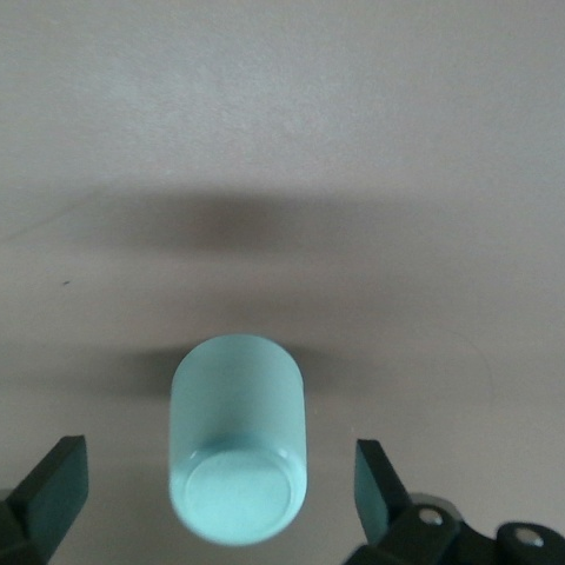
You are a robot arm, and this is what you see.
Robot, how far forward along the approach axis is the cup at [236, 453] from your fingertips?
0.2 inches along the approach axis.
